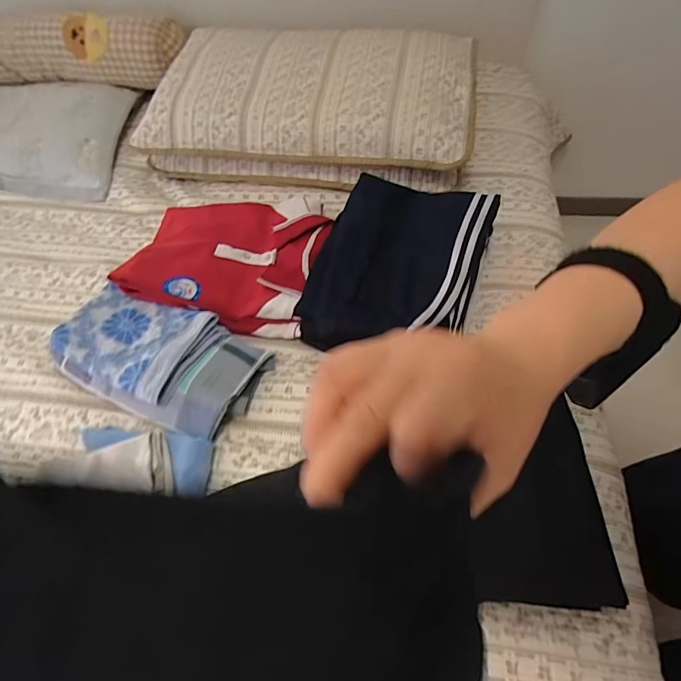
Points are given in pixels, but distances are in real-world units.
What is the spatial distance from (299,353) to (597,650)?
0.513 metres

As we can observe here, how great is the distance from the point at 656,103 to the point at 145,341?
4.699 feet

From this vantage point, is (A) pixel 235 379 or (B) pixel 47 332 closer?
(A) pixel 235 379

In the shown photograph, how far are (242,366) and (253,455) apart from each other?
0.422ft

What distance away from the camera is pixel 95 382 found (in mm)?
648

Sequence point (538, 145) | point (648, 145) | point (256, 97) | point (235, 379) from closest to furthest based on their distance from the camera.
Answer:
1. point (235, 379)
2. point (256, 97)
3. point (538, 145)
4. point (648, 145)

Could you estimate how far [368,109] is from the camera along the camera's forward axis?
2.654ft

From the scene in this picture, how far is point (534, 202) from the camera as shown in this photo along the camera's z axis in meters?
0.885

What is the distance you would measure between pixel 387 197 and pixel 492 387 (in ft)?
2.065

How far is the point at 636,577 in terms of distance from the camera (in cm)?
54.1

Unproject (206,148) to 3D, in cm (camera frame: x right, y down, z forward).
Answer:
(-27.2, -38.8, 88.7)

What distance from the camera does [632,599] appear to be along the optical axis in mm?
528

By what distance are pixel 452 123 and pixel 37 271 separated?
32.68 inches

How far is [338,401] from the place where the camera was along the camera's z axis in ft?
0.604

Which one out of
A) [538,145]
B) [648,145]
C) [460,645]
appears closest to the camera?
[460,645]

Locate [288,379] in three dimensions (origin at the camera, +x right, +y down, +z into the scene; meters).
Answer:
(-0.079, 0.059, 0.675)

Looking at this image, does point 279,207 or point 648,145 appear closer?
point 279,207

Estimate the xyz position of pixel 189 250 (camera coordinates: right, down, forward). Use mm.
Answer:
(-263, -158, 766)

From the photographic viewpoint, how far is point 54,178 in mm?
970

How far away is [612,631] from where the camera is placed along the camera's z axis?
497 millimetres

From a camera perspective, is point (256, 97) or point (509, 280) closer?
point (509, 280)

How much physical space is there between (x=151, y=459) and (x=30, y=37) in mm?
1108

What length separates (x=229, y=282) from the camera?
2.453 feet
